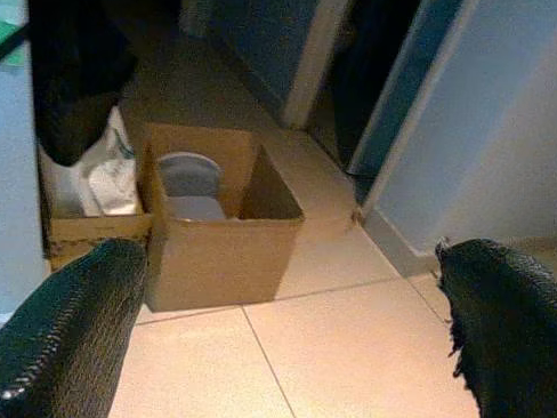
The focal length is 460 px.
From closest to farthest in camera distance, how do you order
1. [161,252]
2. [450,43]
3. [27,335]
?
1. [27,335]
2. [161,252]
3. [450,43]

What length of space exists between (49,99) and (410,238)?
929 mm

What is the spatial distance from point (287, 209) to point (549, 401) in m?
0.91

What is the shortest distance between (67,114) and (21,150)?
0.268ft

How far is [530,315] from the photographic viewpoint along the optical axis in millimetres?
74

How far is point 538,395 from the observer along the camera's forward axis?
7.2 cm

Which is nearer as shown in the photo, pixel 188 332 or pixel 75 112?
pixel 75 112

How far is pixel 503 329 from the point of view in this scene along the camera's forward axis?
0.264 ft

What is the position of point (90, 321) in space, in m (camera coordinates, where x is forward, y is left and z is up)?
(0.069, 0.029, -0.017)

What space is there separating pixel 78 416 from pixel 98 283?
2.0 cm

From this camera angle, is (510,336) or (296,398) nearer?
(510,336)

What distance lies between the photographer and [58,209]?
2.705ft

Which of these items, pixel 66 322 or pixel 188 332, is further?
pixel 188 332

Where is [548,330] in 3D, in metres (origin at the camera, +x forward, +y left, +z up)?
(0.070, -0.040, -0.018)

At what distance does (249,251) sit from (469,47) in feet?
2.21

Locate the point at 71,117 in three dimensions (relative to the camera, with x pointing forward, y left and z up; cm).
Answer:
(66.6, 30.3, 13.4)

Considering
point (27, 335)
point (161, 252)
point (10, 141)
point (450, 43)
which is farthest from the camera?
point (450, 43)

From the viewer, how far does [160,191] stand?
890mm

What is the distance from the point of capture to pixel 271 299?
3.443 ft

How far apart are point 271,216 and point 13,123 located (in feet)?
1.87

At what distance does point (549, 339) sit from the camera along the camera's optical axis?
6.9 centimetres

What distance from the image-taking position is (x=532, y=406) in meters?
0.07

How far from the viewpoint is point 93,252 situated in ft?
0.28
